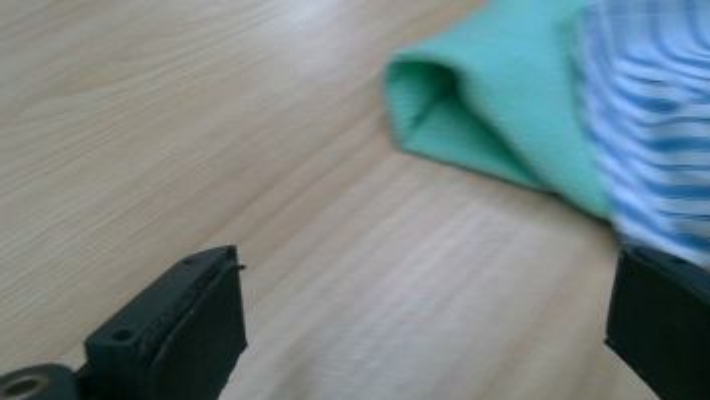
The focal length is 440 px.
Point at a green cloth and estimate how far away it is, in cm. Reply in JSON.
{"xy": [479, 85], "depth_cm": 15.1}
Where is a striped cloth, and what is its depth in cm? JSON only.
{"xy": [692, 69], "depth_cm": 17.7}
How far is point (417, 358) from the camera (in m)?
0.14
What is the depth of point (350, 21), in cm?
20.3
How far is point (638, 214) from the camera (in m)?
0.15
